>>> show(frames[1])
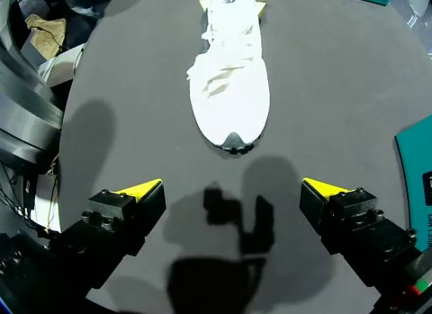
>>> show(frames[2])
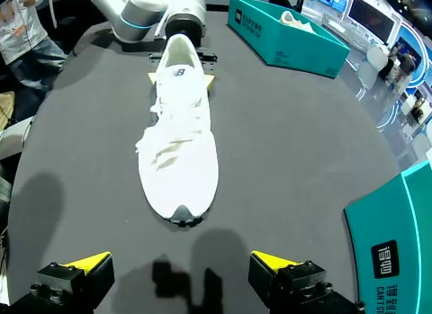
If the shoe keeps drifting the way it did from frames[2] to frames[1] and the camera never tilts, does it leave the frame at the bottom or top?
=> top
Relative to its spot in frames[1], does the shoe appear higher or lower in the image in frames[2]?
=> lower
